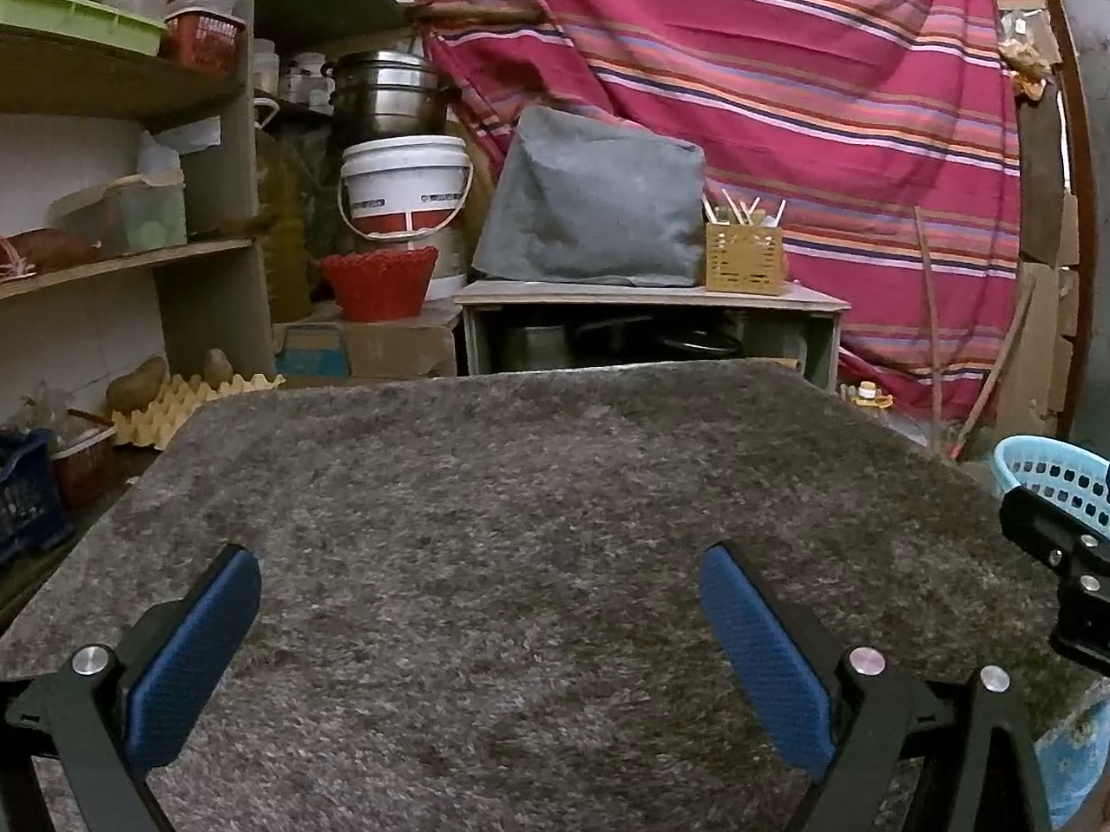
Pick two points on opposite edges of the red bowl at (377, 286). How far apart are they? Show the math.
Actual size ~ 18.2 cm
Opposite edges: (334, 290), (429, 281)
Size in the image = sqrt((429 - 334)**2 + (290 - 281)**2) = 95 px
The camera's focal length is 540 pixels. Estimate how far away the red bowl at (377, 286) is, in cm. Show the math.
Depth = focal length * actual size / size in the image = 540 * 18.2 / 95 = 103.5 cm
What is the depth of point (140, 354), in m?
0.90
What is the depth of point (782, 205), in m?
1.05
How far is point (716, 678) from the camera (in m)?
0.20
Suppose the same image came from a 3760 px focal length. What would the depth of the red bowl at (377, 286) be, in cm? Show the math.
Depth = focal length * actual size / size in the image = 3760 * 18.2 / 95 = 720.3 cm
